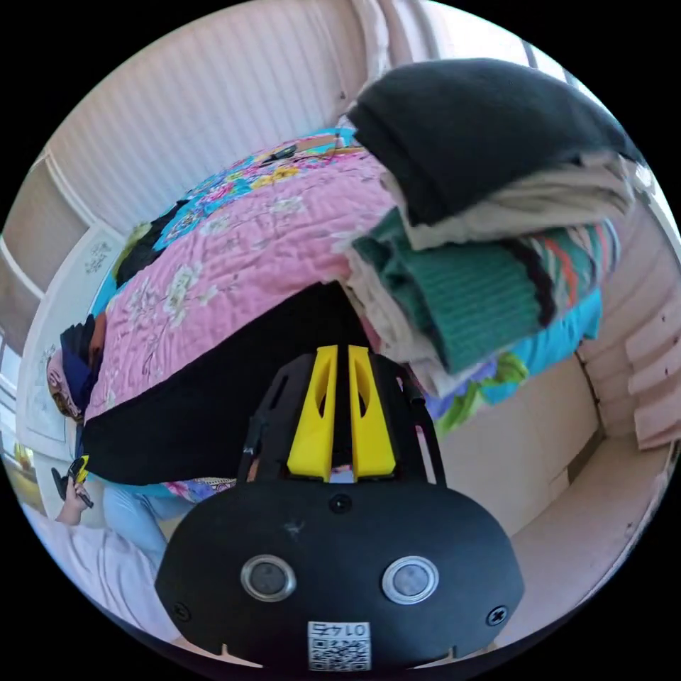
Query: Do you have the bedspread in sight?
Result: Yes.
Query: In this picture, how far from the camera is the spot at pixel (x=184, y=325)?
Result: 32.0 centimeters.
